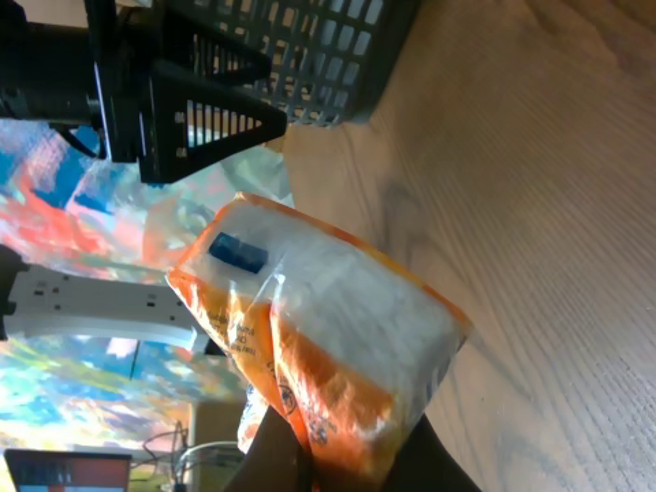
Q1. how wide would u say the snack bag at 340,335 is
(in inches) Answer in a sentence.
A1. In reality, the snack bag at 340,335 is 1.3 in wide.

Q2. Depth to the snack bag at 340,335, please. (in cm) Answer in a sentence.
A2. From the viewpoint of this photo, the snack bag at 340,335 is 7.2 cm away.

